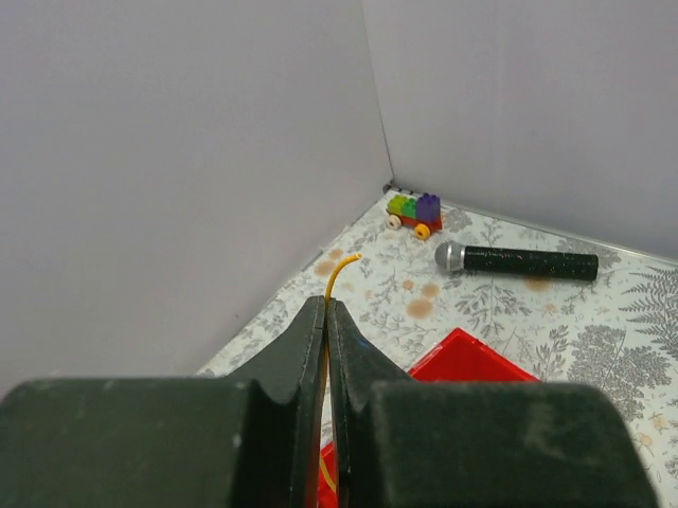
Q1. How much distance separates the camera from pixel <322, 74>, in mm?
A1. ~693 millimetres

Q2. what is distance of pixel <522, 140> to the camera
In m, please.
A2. ~0.670 metres

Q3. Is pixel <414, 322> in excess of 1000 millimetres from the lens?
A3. no

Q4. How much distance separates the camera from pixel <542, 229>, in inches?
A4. ~27.9 inches

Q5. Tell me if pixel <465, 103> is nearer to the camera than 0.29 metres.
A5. no

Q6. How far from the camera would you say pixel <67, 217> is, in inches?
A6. ~19.0 inches

